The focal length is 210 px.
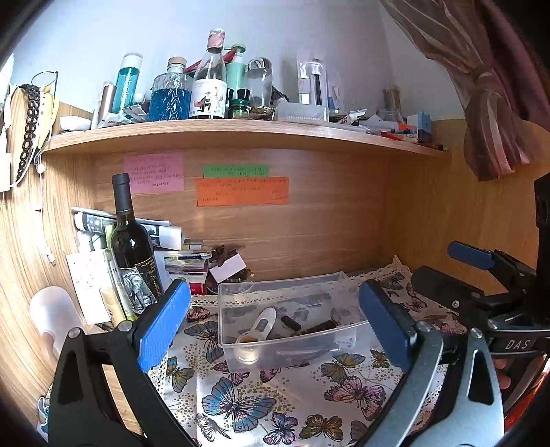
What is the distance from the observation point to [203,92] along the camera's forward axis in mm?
226

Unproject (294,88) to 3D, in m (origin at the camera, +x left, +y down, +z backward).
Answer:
(-0.046, -0.327, -0.439)

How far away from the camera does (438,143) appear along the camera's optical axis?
1.165ft

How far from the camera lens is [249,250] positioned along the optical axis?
498 millimetres

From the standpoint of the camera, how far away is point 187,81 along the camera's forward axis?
0.227 meters

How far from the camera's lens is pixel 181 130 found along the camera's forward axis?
20.8cm

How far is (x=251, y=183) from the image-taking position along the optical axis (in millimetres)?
459

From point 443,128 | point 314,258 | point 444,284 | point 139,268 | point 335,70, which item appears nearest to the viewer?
point 444,284

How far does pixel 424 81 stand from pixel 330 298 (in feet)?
2.070

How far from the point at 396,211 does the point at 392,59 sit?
0.514 m

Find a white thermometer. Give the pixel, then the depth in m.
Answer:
[262, 325], 0.335 m

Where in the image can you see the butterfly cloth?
(241, 405)

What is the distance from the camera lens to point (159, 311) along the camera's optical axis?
78 mm

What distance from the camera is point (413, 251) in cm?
46.6

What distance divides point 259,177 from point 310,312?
1.013ft

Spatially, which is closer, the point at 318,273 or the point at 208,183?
the point at 208,183

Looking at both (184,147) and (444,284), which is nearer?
(444,284)

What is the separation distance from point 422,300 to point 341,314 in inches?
8.96

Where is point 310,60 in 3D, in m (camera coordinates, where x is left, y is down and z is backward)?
(-0.080, -0.368, -0.373)
